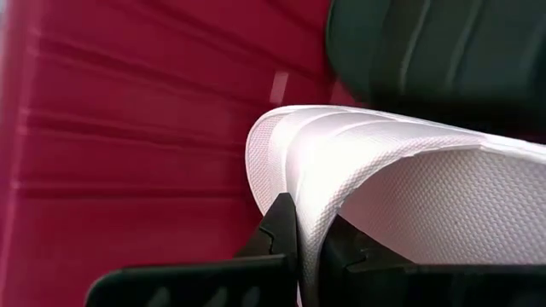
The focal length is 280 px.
How distant is the surface at (129, 237) from the bin seen at (401, 170), in centimetres? Answer: approx. 13.5 cm
How far into the scene is the surface at (290, 122), counting from the camera, in centimetres? Answer: approx. 14.4 cm
I wonder if the bin seen at (401, 170) is further away from the camera than the surface at (212, 131). Answer: no
What's the distance to the surface at (223, 131) from the camera position, in centimetres? Answer: approx. 17.1 cm
